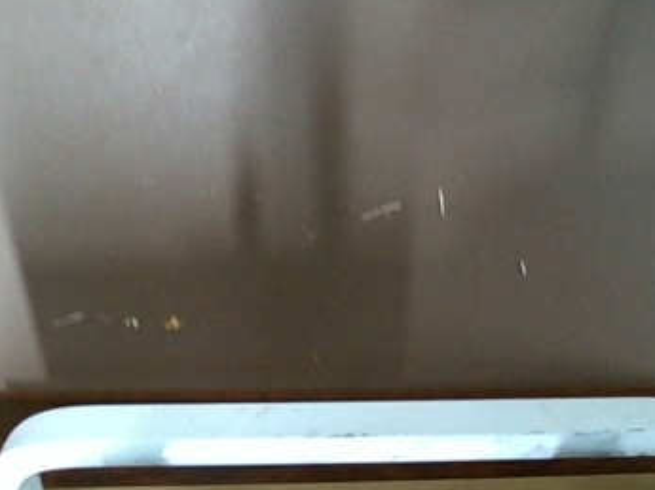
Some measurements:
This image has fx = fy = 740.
what's the real distance the point at [405, 149] to the white handle located at [363, 439]
Spell it out. Six inches.
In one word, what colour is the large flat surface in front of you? Brown
The point at [61, 92] or the white handle located at [363, 439], which one's closer? The white handle located at [363, 439].
Work out how far the point at [93, 200] is from the point at [302, 489]. Spell it out. Six inches.
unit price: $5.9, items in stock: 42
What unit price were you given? $5.9 per unit
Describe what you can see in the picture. A smooth brown surface with a few light scuffs and small specks fills most of the view, with a worn white bar with a rounded corner running along the bottom.
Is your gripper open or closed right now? I can't tell, because no gripper fingers are clearly visible in this view.
